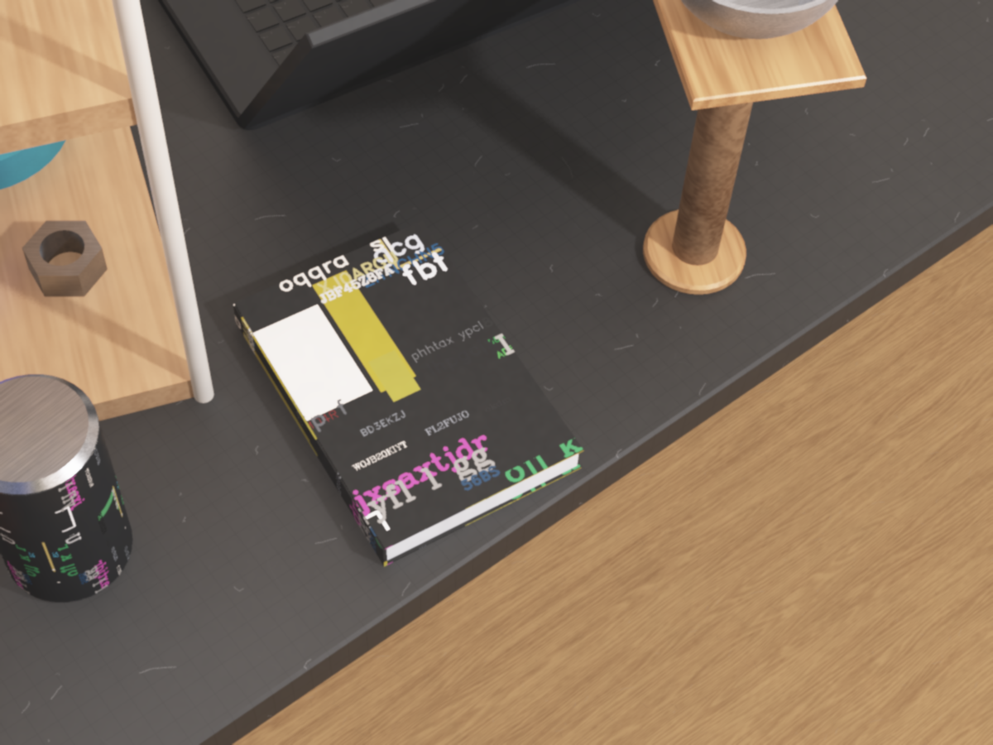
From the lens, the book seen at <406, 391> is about 38 inches away.
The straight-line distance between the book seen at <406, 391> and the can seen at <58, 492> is 9 inches.
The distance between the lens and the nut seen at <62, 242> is 39 inches.
